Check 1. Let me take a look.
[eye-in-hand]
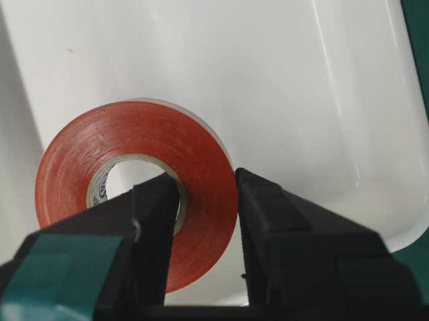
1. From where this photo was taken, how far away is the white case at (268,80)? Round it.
Close to 0.24 m.
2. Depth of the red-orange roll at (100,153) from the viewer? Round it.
0.14 m from the camera.
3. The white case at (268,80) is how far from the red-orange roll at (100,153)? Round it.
0.13 m
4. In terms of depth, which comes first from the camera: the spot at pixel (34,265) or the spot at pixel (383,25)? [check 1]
The spot at pixel (34,265) is nearer.
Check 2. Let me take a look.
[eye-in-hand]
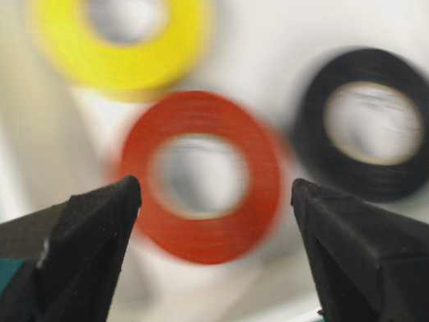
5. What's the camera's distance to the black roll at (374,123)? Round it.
Around 0.25 m.
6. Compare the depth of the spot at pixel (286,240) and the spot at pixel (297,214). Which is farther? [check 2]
Probably the spot at pixel (286,240).
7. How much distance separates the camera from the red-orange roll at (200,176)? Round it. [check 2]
0.24 m from the camera.
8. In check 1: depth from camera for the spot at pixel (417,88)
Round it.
I'd say 0.22 m.
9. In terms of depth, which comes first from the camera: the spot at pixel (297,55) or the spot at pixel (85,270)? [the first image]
That would be the spot at pixel (85,270).
